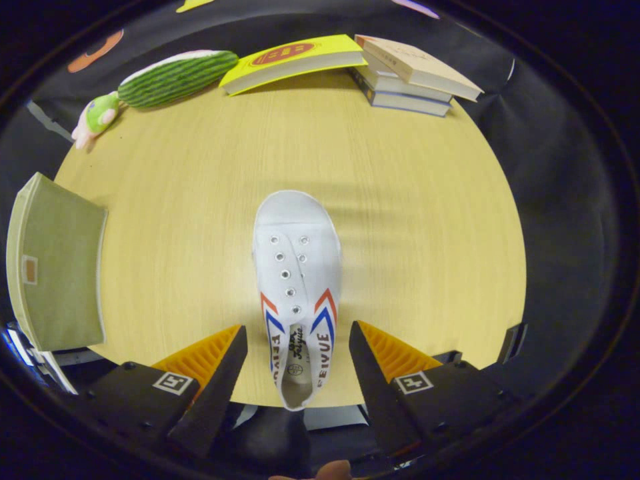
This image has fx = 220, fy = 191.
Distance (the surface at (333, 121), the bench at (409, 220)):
21cm
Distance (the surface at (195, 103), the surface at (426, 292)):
55cm
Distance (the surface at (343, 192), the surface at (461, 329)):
26cm
